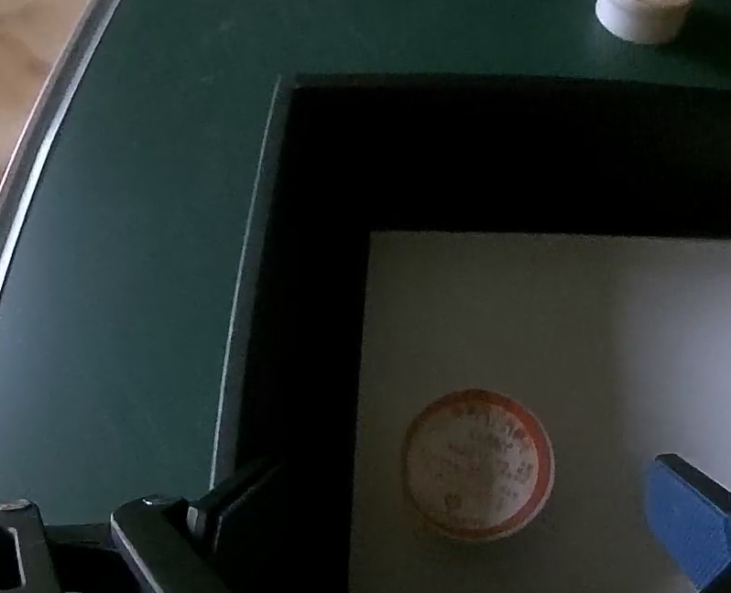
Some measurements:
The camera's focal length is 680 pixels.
Prompt: Say whether the spot at x=718, y=415 sits closer to the lens than the spot at x=112, y=230 does. (Y/N)
Response: Y.

Prompt: Taking 30 centimeters as the threshold, is the spot at x=682, y=424 beyond it from the camera? (Y/N)
Response: N.

Prompt: Can you tell me whether the spot at x=178, y=404 or the spot at x=433, y=547 is closer to the camera?
Response: The spot at x=433, y=547.

Prompt: Kindly provide the distance between the spot at x=178, y=404 and the spot at x=112, y=230.
Response: About 7.5 centimeters.

